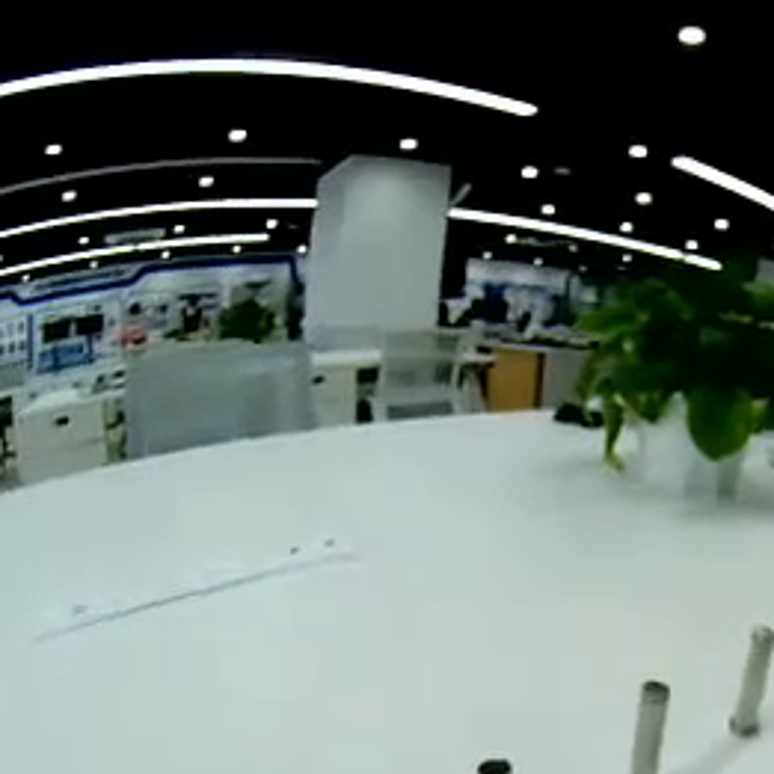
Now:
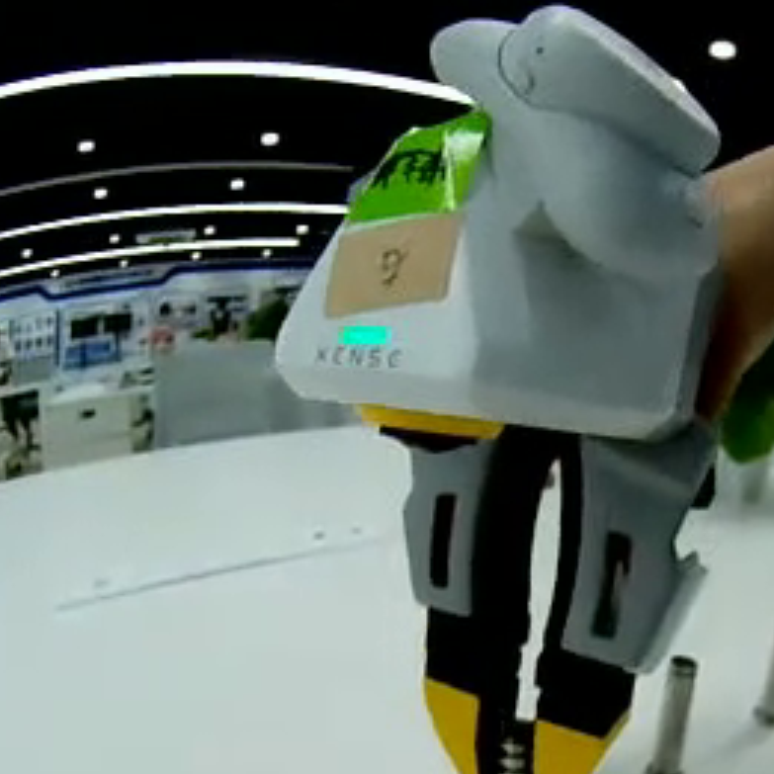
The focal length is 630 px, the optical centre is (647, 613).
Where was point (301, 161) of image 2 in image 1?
[268, 156]
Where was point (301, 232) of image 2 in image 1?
[270, 227]
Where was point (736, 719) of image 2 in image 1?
[711, 732]
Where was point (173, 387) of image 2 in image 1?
[145, 391]
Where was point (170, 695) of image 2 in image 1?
[154, 726]
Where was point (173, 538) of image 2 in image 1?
[149, 556]
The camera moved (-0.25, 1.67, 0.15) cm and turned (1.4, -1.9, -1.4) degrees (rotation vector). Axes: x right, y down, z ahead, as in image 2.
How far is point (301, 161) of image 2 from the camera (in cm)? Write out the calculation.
Match in image 1: (268, 156)
Lens distortion: too large to triangulate
Estimated depth ≈ 373.5 cm
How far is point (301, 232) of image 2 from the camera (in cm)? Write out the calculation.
Match in image 1: (270, 227)
Lens distortion: too large to triangulate
Estimated depth ≈ 464.3 cm
